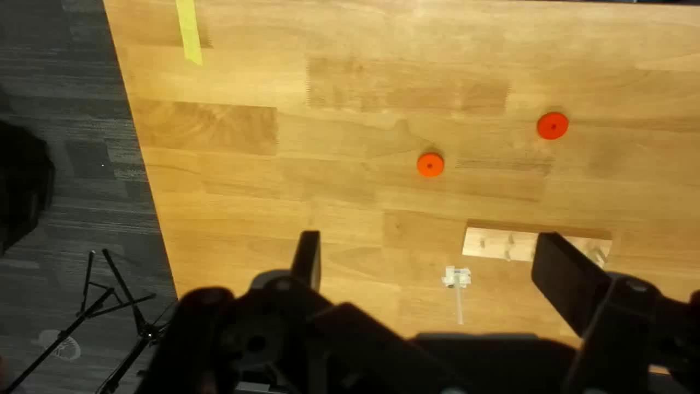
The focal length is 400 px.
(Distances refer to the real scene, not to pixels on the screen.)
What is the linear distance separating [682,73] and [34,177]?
1.896 meters

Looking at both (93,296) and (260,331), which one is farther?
(93,296)

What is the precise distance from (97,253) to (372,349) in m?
2.044

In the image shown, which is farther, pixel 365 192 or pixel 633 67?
pixel 365 192

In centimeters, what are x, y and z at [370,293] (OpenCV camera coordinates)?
(3.4, 17.1, 72.7)

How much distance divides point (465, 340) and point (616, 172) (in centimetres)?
58.5

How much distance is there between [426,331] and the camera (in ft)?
2.483

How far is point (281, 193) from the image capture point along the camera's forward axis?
2.130 ft

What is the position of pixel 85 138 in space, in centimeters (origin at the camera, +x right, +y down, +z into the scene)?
(-99.5, -22.7, 150.0)

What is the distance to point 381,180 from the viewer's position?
615 millimetres

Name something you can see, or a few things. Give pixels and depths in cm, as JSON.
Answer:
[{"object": "wooden stand", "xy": [494, 244], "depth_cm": 63.3}]

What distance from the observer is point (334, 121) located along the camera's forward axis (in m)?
0.578

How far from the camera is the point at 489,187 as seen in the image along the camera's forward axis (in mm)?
598

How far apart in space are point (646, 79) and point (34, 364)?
2.126 m

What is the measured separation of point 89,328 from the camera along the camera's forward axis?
201.7 centimetres

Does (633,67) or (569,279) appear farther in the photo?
(633,67)

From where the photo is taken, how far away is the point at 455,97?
21.29 inches

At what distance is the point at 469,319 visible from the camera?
730 millimetres
